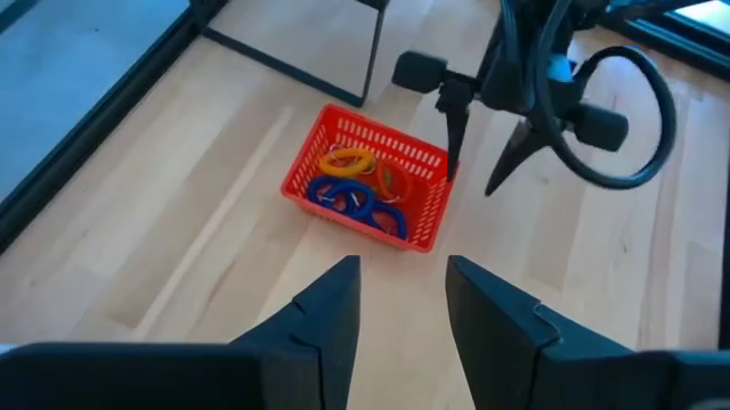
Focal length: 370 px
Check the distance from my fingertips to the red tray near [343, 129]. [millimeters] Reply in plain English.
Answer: Straight-line range from the fingertips to the red tray: 316 millimeters.
